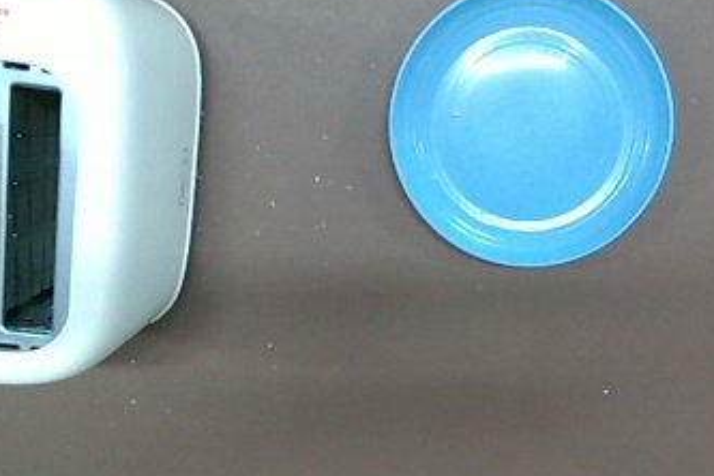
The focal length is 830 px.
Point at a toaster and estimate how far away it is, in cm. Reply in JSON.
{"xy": [82, 71], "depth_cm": 41.6}
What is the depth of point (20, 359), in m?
0.44
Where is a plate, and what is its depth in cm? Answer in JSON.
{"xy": [530, 103], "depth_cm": 58.9}
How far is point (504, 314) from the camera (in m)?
0.62
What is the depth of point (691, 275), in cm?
63.0
